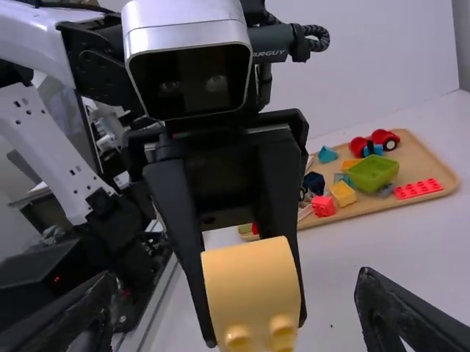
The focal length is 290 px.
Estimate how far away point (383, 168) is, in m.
0.51
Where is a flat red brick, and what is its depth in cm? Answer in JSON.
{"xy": [418, 188], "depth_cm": 45.8}
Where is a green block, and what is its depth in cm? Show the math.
Location: (374, 174)
Endpoints: (353, 186), (392, 160)
Apparent size = √((392 - 353)² + (186 - 160)²) = 47 px
Actual size ≈ 7.8 cm
Depth = focal length × actual size / apparent size = 290 × 7.8 / 47 = 48.1 cm
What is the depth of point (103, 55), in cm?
20.3
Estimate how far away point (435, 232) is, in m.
0.39
